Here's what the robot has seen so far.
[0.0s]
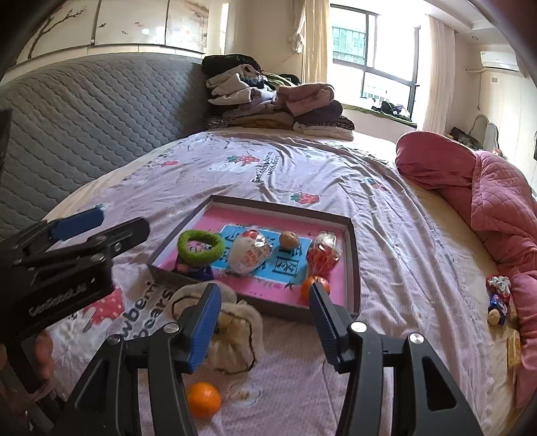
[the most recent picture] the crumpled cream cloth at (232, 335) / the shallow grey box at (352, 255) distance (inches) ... 8.9
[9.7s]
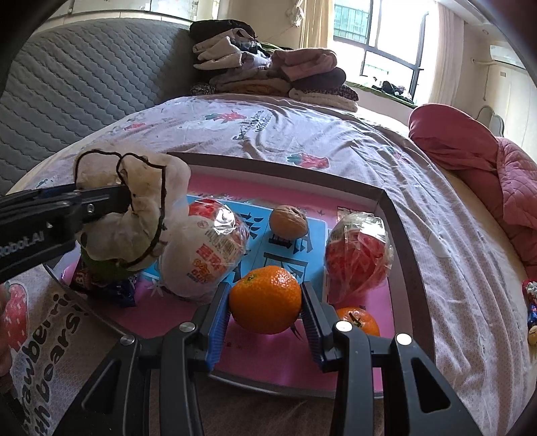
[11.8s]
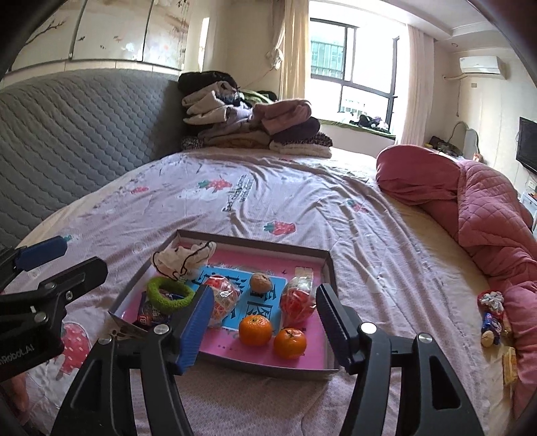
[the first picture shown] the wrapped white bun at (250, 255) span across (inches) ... 2.7
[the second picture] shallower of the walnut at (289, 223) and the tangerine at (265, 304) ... tangerine
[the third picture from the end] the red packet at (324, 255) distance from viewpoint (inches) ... 11.0
